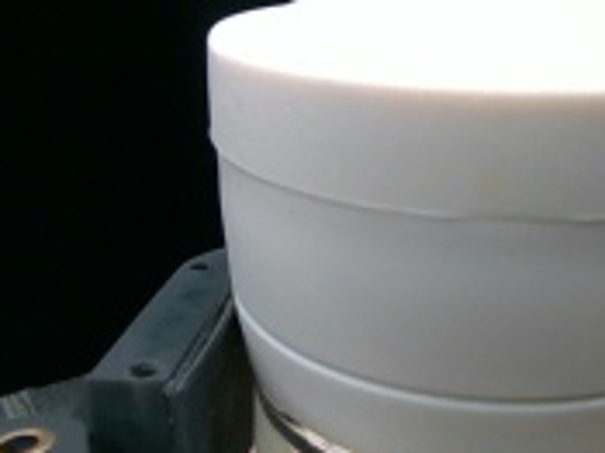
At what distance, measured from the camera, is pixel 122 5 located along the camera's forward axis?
1349 mm

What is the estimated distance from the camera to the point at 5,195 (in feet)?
4.518

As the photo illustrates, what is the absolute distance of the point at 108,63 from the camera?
137.7cm

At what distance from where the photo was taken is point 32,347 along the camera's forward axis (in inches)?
59.30

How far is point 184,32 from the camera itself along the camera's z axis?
1.423 meters

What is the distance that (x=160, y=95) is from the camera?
1443mm

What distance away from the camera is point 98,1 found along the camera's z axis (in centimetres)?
132.9
